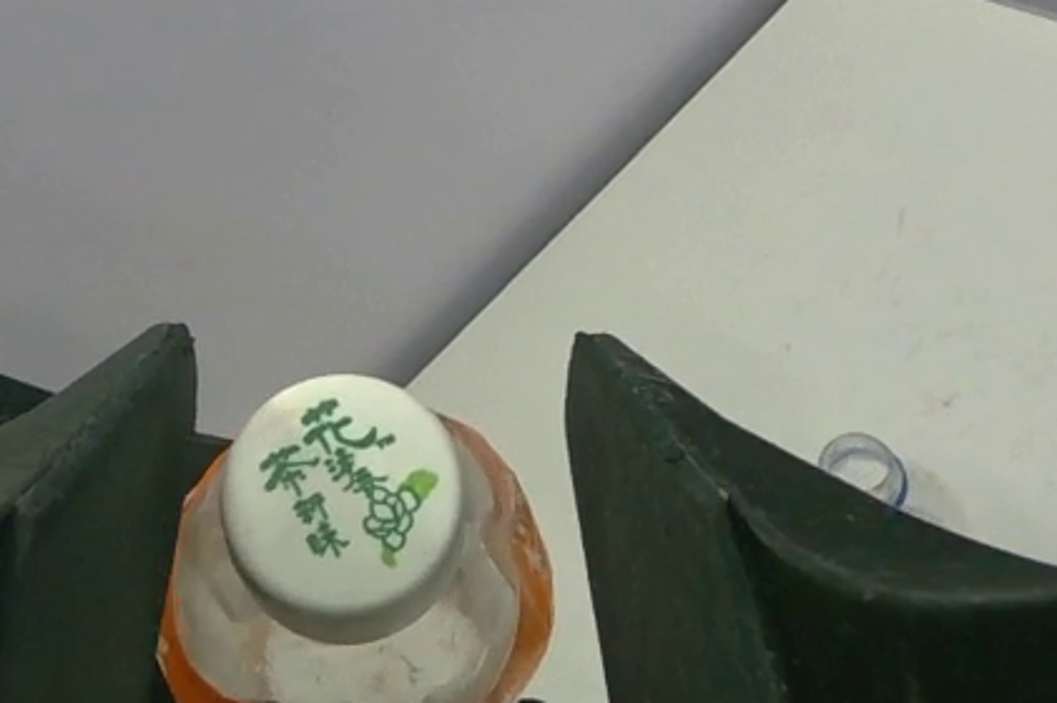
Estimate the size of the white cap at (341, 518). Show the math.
Actual size: about 3.1 cm
Endpoints: (341, 377), (341, 641)
Size in the image = 641 - 377 = 264 px
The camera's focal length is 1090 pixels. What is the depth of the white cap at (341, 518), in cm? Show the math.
Depth = focal length * actual size / size in the image = 1090 * 3.1 / 264 = 12.8 cm
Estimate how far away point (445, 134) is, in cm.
71.9
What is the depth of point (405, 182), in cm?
71.4
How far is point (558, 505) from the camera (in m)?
0.678
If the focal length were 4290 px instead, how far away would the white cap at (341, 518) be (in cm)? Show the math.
Depth = focal length * actual size / size in the image = 4290 * 3.1 / 264 = 50.4 cm
